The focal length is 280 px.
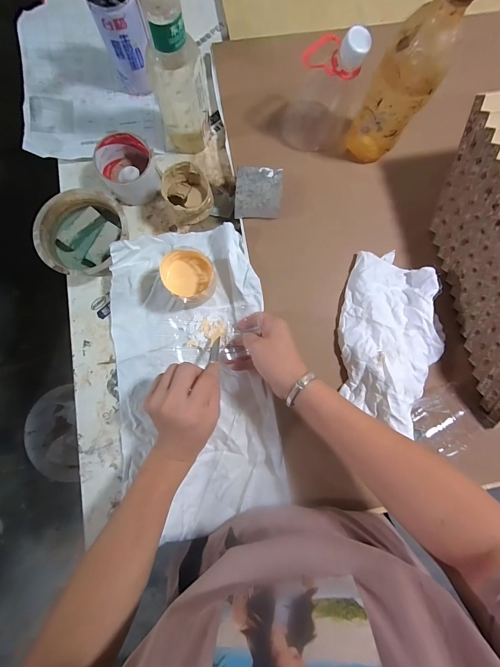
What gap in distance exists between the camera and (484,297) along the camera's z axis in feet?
1.23

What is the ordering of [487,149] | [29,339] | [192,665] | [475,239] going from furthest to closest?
1. [29,339]
2. [475,239]
3. [487,149]
4. [192,665]

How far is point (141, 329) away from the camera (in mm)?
425

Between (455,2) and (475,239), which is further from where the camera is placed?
(475,239)

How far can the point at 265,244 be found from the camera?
430 millimetres

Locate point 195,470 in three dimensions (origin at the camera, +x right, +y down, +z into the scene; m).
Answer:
(-0.078, 0.196, 0.408)

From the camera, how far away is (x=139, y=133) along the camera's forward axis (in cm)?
45.4

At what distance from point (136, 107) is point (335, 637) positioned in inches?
26.71

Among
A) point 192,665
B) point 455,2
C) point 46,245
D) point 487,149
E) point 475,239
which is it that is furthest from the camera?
point 46,245

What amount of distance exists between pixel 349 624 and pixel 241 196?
1.501 ft

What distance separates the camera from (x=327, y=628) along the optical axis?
0.20 meters

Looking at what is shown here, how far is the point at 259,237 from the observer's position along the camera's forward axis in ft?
1.40

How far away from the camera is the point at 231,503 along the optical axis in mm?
405

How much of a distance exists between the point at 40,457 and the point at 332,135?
1176mm

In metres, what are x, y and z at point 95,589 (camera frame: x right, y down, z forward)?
(-0.150, 0.248, 0.278)

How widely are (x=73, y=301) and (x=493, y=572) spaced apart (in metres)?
0.55

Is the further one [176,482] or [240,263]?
[240,263]

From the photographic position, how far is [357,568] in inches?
9.60

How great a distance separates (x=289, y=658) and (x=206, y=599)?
0.09m

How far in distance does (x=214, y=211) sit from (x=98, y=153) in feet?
0.58

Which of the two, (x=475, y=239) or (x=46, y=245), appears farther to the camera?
(x=46, y=245)

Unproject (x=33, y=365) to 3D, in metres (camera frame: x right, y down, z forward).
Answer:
(-1.032, 0.150, 1.358)

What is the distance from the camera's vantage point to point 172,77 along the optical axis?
34.3 cm
